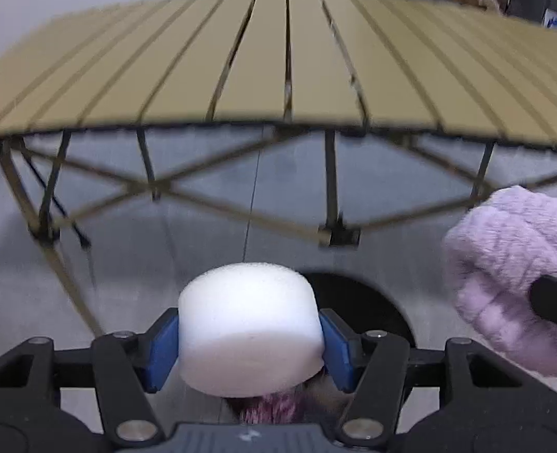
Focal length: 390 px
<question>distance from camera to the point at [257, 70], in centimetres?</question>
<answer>About 35.1 cm.</answer>
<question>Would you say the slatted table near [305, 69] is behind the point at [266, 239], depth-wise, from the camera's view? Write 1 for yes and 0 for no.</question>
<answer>0</answer>
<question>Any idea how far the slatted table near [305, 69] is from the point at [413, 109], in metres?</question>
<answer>0.117 m</answer>
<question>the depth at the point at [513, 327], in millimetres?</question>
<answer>The point at [513, 327] sits about 159 mm away.</answer>
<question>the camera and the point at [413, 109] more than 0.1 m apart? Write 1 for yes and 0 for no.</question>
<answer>1</answer>
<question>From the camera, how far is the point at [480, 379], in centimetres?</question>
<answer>About 8.4 cm from the camera.</answer>
